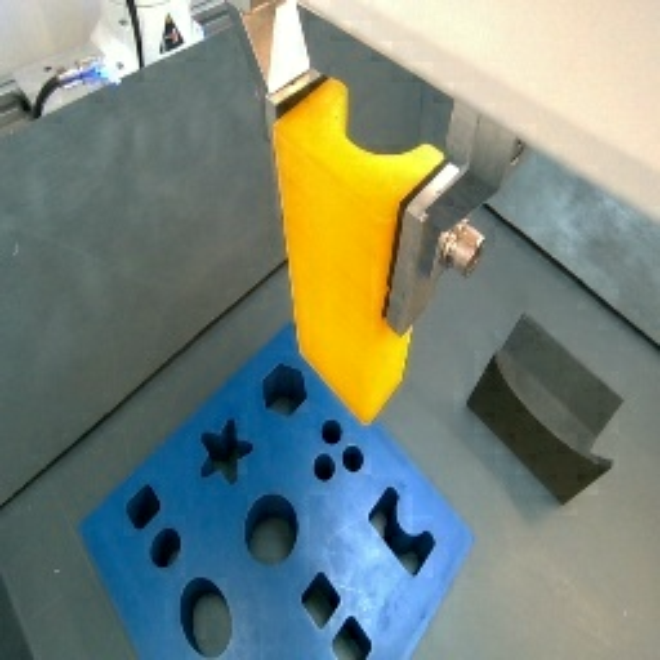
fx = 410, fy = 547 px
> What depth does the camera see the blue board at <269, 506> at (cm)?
35.1 cm
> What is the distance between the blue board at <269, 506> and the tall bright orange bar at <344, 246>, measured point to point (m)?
0.267 m
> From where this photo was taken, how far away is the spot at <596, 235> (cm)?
49.6 cm
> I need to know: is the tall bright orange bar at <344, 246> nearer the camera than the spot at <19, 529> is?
yes
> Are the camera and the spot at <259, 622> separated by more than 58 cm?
no
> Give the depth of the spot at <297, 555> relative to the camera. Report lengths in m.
0.314 m
